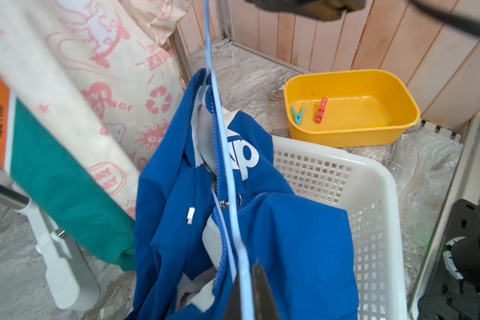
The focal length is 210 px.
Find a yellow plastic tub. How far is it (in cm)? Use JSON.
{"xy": [346, 134], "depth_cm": 38.4}
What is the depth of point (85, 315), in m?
0.31
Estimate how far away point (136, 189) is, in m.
0.21
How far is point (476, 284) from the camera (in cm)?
28.0
